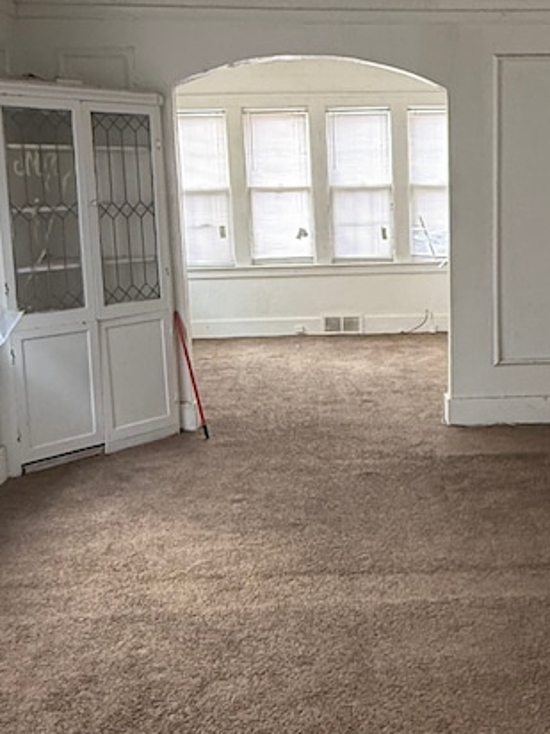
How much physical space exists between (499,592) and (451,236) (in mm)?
2534

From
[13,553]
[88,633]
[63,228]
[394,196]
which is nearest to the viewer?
[88,633]

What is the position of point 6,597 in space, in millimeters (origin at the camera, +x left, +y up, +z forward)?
(998, -866, 3427)

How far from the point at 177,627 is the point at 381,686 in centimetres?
82

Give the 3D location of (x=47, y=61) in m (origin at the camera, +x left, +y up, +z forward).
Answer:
(1.30, 1.78, 5.01)

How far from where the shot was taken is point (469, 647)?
2.79 metres

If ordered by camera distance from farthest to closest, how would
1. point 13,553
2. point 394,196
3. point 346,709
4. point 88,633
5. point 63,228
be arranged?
1. point 394,196
2. point 63,228
3. point 13,553
4. point 88,633
5. point 346,709

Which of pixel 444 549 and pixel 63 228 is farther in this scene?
pixel 63 228

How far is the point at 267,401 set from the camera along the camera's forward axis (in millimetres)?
6077

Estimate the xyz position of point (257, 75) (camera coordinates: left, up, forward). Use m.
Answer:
(0.16, 2.83, 8.12)

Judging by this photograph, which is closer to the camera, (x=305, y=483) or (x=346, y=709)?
(x=346, y=709)

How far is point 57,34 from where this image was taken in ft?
16.3

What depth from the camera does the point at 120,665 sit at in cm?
289

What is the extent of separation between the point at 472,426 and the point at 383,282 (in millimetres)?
3402

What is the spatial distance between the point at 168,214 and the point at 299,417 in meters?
1.56

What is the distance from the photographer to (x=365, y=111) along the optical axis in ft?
26.8

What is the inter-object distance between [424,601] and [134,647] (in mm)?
1027

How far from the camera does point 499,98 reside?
481cm

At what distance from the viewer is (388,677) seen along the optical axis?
267cm

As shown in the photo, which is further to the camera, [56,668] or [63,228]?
[63,228]

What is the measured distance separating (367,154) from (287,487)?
4808 mm

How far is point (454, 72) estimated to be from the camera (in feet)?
15.9

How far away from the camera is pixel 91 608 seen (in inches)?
130
